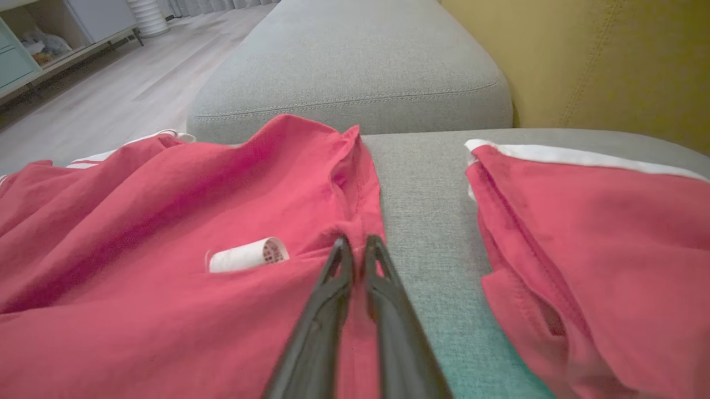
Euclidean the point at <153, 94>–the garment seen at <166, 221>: 68.7 inches
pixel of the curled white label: <247, 255>
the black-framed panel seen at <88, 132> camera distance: No black-framed panel in this image
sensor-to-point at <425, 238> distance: 6.5 inches
